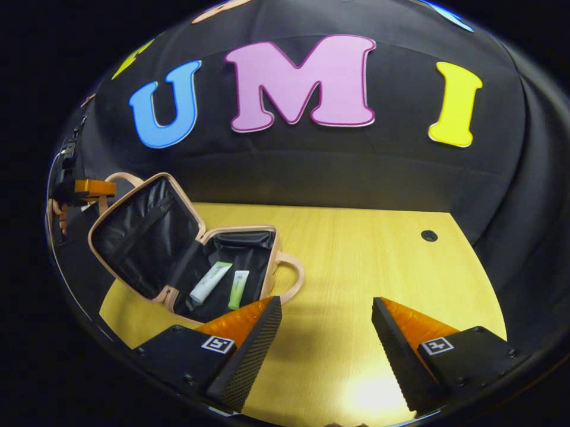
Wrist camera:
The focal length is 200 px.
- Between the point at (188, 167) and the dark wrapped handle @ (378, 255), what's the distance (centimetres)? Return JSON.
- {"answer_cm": null}
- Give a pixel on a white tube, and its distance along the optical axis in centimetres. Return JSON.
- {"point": [210, 281], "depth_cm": 41.3}
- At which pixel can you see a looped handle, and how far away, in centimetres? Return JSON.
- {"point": [292, 276], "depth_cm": 42.7}
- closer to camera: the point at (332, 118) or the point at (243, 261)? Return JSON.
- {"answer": "point at (332, 118)"}
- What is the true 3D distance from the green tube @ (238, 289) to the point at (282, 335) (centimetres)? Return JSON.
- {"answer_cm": 15.7}
